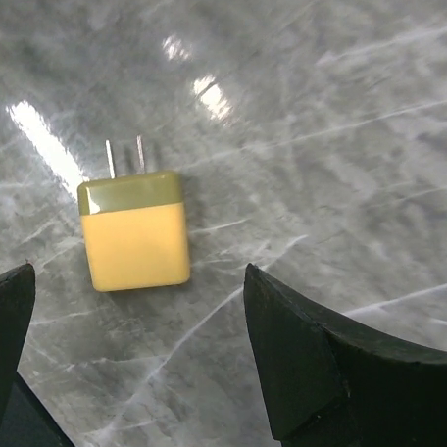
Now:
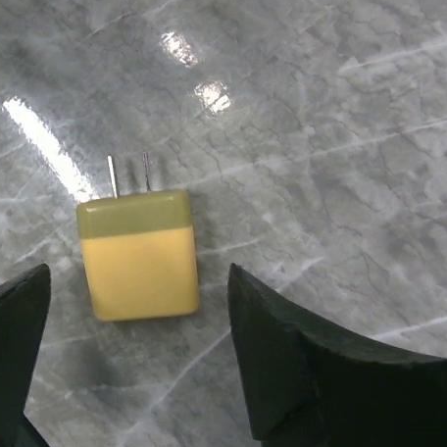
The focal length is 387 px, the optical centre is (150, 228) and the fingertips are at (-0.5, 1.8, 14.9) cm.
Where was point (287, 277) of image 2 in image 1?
[273, 255]
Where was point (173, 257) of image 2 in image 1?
[165, 231]
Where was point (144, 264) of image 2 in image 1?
[139, 238]
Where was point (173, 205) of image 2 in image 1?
[165, 183]
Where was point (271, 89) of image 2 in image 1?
[255, 80]
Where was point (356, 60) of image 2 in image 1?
[333, 52]
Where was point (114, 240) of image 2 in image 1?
[112, 216]
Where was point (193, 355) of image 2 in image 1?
[186, 329]
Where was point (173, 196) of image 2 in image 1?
[165, 175]
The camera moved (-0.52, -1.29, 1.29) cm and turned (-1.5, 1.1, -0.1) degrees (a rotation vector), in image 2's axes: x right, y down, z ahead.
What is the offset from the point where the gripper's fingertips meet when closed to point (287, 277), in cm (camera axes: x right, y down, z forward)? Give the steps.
In image 1: (273, 255)
Lens distortion: small
With the camera's turn undone = (273, 255) rotated by (1.5, -1.1, 0.1) degrees = (265, 245)
Shift in y = 245 - 277 = -32 px
Pixels from centre = 245 - 228 = 17 px
Depth = (focal length * move down - pixels from centre * move ahead) / shift = (387 * (-1.29) - 17 * 1.29) / (-32) = (-499.23 - 21.93) / (-32) = -521.16 / (-32) = 16.3 cm
Right of the camera = (x - centre x) * depth / focal length = (287 - 150) * 16.3 / 387 = 5.8 cm
Down from the camera = (y - centre y) * depth / focal length = (277 - 228) * 16.3 / 387 = 2.1 cm
Offset = (right, down, depth) - fingertips = (5.8, 2.1, 16.3) - (-0.5, 1.8, 14.9) = (6.3, 0.3, 1.4) cm
Between the fingers? no
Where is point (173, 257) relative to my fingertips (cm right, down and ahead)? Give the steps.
In image 1: (165, 231)
Lens distortion: small
With the camera's turn undone = (165, 231) rotated by (1.5, -1.1, 0.1) degrees = (158, 221)
Shift in y = 221 - 257 = -36 px
Pixels from centre = 221 - 228 = -7 px
Depth = (focal length * move down - pixels from centre * move ahead) / shift = (387 * (-1.29) - (-7) * 1.29) / (-36) = (-499.23 - (-9.03)) / (-36) = -490.2 / (-36) = 13.6 cm
Right of the camera = (x - centre x) * depth / focal length = (173 - 150) * 13.6 / 387 = 0.8 cm
Down from the camera = (y - centre y) * depth / focal length = (257 - 228) * 13.6 / 387 = 1.0 cm
Offset = (right, down, depth) - fingertips = (0.8, 1.0, 13.6) - (-0.5, 1.8, 14.9) = (1.3, -0.8, -1.3) cm
Between the fingers? maybe
